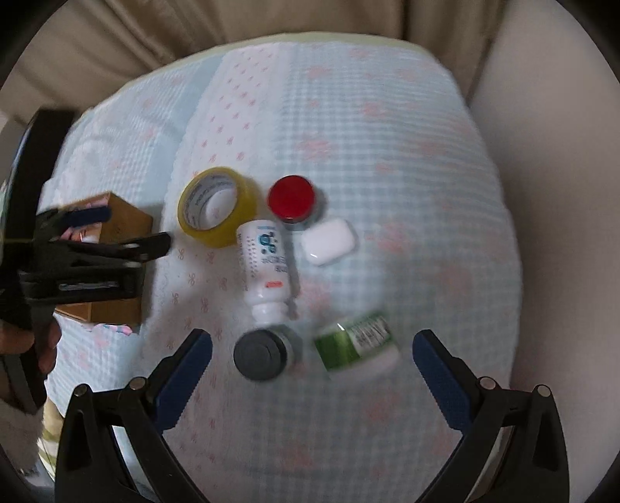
The picture puts the white bottle at (266,263) at a depth of 231 millimeters.
Measured from the camera, the dark-lidded jar at (262,356) is 209 millimeters away.
The depth of the green jar at (357,343) is 188 millimeters.
Taking depth into account, the spot at (458,84) and the white bottle at (266,263) are 719 millimeters apart.
The real-world distance between the green jar at (357,343) and the yellow tape roll at (217,206) is approximately 241 millimeters.
Seen from the camera, the yellow tape roll at (217,206) lies at a depth of 295 millimeters.
From the lens, the spot at (371,235) is about 264 millimeters away.
